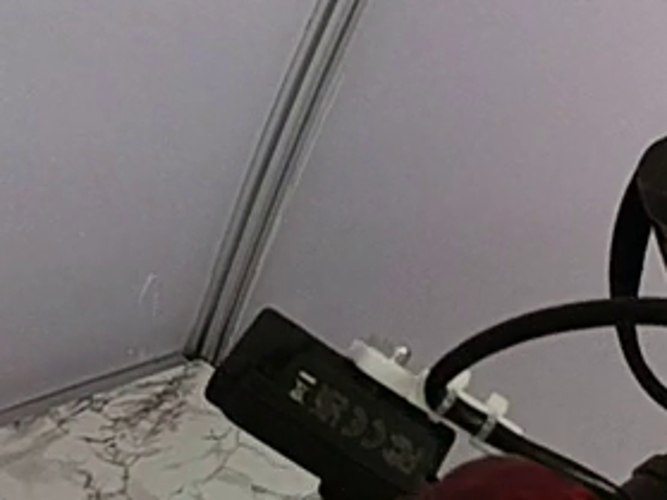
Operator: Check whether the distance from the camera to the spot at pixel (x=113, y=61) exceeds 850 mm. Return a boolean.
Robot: false
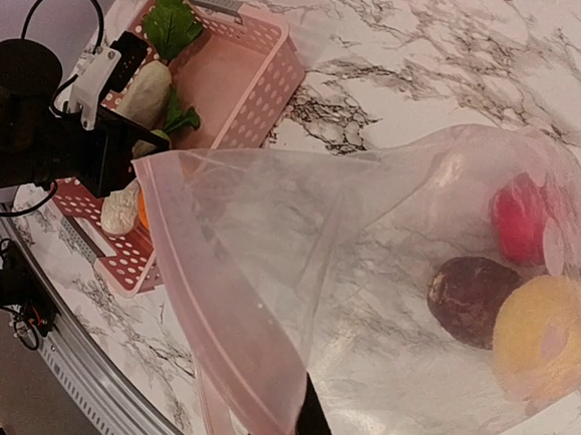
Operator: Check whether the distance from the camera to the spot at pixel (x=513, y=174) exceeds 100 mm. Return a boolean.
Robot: true
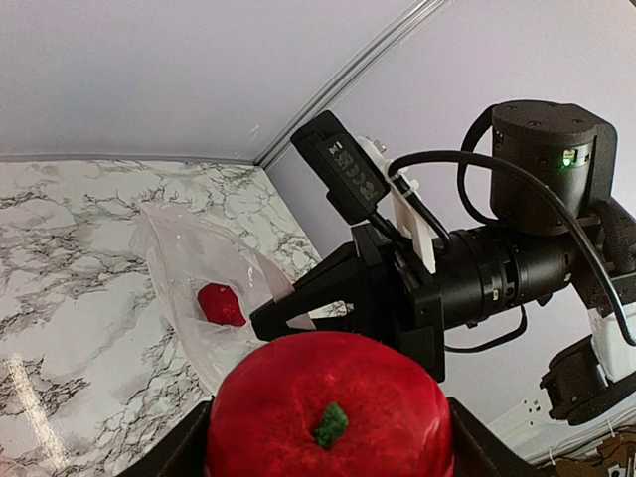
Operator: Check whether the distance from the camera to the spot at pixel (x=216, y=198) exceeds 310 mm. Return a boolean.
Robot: true
